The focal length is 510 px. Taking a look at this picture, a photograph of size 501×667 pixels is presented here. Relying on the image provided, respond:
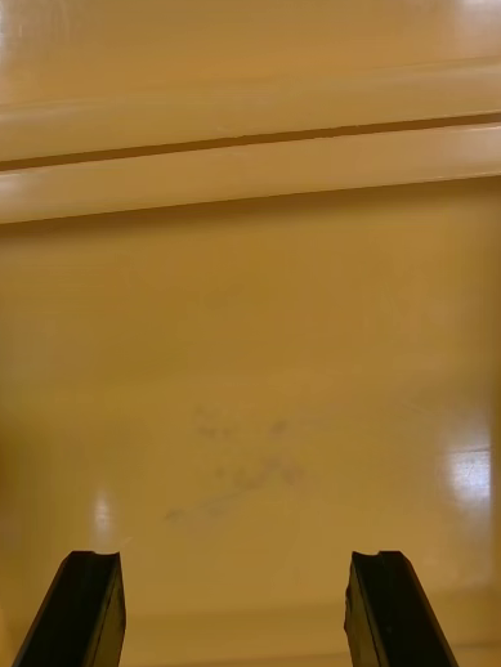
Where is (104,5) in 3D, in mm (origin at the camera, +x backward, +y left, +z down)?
(-186, 55, -124)

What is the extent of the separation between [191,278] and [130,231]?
33mm

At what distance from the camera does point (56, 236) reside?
0.700 ft

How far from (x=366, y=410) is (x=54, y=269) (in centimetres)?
15.8

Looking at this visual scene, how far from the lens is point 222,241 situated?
8.57 inches

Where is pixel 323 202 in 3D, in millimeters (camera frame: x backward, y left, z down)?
(-214, -31, -55)

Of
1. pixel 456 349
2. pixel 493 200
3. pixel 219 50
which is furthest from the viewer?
pixel 456 349

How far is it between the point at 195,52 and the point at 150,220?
0.068 m

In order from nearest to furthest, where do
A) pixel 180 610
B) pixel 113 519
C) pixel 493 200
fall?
pixel 493 200, pixel 113 519, pixel 180 610

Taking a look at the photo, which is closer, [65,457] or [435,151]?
[435,151]

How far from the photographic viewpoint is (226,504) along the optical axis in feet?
0.862

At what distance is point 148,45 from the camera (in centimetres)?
19.1

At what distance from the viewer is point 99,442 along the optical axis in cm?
24.8

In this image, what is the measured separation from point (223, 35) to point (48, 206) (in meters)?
0.101

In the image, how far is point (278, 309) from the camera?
0.229 meters

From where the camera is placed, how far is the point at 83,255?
0.217 m

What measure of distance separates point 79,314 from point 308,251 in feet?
0.346

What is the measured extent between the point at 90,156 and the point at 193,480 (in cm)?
17.0

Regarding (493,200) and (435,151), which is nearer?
(435,151)

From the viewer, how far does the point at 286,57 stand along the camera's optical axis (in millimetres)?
195

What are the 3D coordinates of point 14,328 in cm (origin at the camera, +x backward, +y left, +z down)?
(-22.6, 10.6, -0.2)

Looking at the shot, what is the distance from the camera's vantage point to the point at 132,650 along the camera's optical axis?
0.964 feet

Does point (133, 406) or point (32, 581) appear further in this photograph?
point (32, 581)
